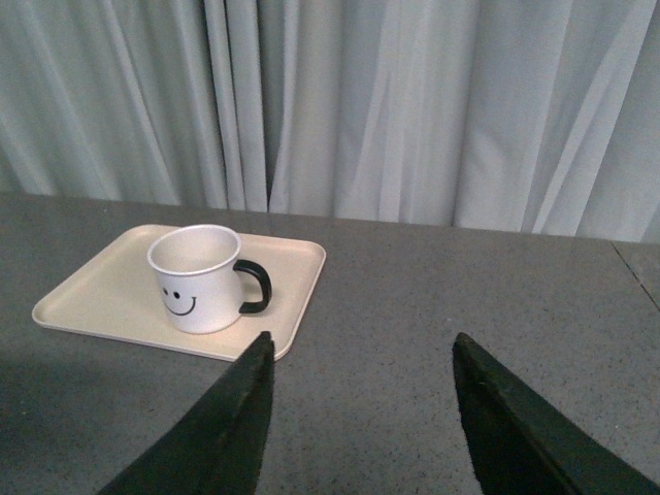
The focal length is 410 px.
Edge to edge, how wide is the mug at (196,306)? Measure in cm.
It's about 9.3 cm across.
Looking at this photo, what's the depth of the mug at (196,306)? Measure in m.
Approximately 0.409 m.
